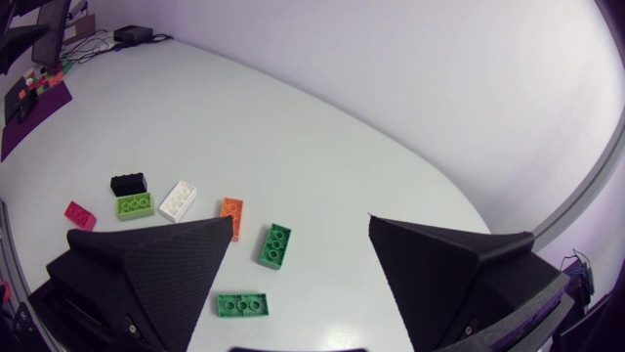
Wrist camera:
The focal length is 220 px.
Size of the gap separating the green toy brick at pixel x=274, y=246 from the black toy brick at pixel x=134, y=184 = 20.8 cm
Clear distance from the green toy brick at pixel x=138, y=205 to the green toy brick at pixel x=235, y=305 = 15.7 cm
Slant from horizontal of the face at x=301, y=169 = 0°
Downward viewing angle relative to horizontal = 46°
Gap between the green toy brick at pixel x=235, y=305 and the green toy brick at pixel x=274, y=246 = 4.1 cm
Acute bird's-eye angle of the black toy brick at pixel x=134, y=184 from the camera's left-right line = 25°
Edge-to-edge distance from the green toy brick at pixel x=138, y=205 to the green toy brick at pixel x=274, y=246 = 17.4 cm
